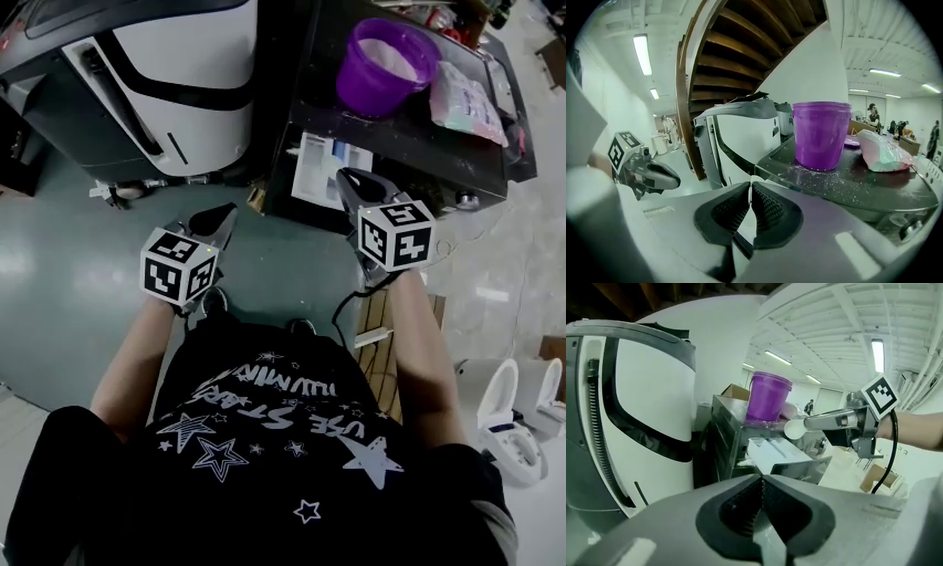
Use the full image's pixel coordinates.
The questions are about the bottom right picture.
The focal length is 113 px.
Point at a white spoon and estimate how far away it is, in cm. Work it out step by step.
Position in the image: (794, 428)
Edge pixels: (791, 419), (798, 438)
Apparent span = sqrt((798 - 791)**2 + (438 - 419)**2) = 20 px
Actual span ~ 4.8 cm
Distance from the camera = focal length * actual span / apparent span = 113 * 4.8 / 20 = 27.1 cm
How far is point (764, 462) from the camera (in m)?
0.28
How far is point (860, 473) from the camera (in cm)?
242.7
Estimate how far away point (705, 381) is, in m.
1.39
